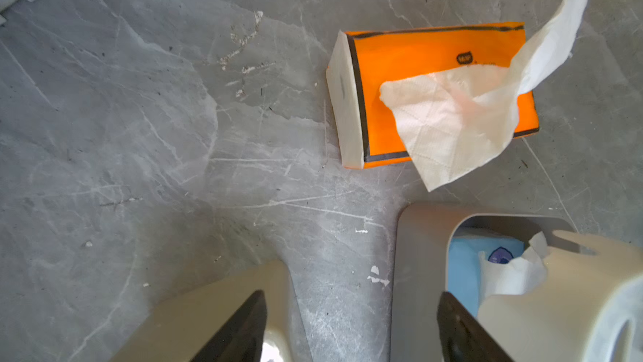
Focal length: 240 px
Input: How far does the blue pack at pixel [464, 268] sit from the gripper fingertips?
a: 26 centimetres
b: 14 centimetres
Output: b: 14 centimetres
